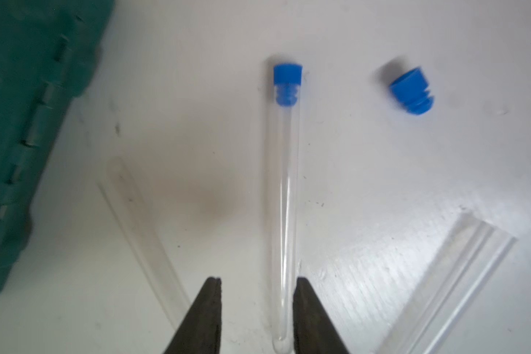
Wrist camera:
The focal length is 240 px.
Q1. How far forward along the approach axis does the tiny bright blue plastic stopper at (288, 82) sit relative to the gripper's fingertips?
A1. Approx. 7.3 cm

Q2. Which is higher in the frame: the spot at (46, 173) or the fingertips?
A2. The spot at (46, 173)

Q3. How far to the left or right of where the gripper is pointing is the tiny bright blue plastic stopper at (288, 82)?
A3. Right: 1.7 cm

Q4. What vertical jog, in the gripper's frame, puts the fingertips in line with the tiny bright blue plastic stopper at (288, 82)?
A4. Up: 6.0 cm

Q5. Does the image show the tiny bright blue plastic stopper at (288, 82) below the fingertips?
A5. No

